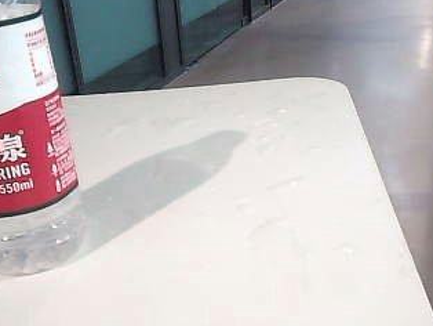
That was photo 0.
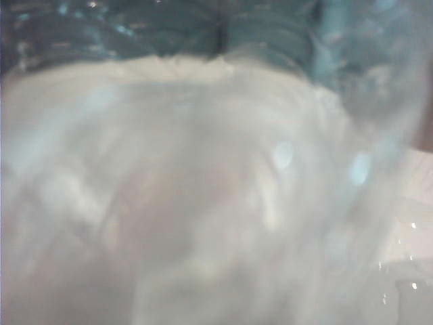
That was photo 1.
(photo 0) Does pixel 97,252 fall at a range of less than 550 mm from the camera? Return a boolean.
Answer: True
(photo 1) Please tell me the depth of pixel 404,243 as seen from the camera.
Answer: About 212 mm.
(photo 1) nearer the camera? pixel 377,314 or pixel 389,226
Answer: Pixel 377,314.
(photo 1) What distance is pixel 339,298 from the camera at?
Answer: About 175 mm.
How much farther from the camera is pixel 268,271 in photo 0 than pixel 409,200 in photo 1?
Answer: 60 mm.
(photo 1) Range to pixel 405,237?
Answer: About 216 mm.
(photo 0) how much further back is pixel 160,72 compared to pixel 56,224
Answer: About 3357 mm.
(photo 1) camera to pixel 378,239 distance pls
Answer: About 214 mm.
